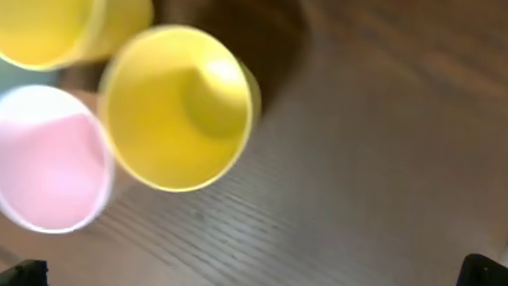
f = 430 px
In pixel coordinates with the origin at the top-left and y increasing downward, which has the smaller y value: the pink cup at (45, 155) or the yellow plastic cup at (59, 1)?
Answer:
The yellow plastic cup.
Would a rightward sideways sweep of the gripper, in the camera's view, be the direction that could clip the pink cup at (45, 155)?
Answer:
No.
